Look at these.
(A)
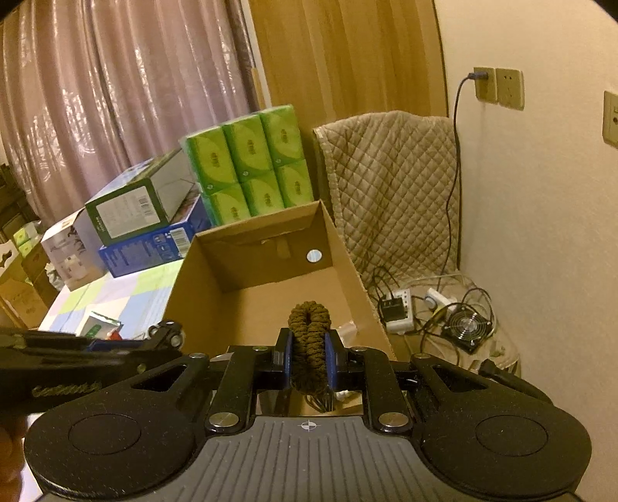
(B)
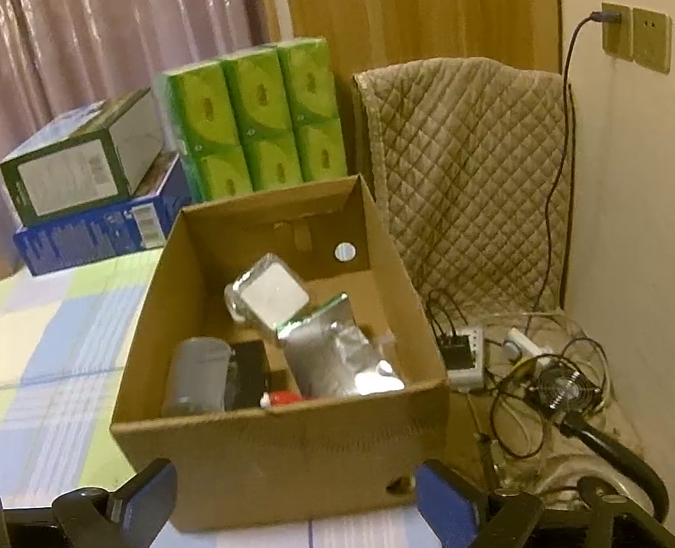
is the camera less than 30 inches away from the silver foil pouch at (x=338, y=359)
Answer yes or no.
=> Yes
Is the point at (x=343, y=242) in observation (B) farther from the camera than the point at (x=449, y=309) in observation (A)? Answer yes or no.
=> No
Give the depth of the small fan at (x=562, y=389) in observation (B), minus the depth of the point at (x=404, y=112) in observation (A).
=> 4.8 inches
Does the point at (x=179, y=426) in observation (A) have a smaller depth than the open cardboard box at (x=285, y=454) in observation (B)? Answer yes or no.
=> Yes
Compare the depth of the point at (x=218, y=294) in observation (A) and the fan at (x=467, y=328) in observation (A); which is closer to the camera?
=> The point at (x=218, y=294) in observation (A)
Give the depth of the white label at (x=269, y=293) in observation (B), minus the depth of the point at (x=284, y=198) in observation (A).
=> -5.8 inches
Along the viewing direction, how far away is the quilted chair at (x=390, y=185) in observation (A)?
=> Approx. 29.5 inches
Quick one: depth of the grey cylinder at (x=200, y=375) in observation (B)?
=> Approx. 15.4 inches
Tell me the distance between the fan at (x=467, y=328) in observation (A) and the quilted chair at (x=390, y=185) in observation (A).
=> Approx. 17.3 inches
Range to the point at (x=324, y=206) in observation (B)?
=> Approx. 22.5 inches
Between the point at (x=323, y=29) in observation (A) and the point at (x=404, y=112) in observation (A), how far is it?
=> Approx. 12.3 inches
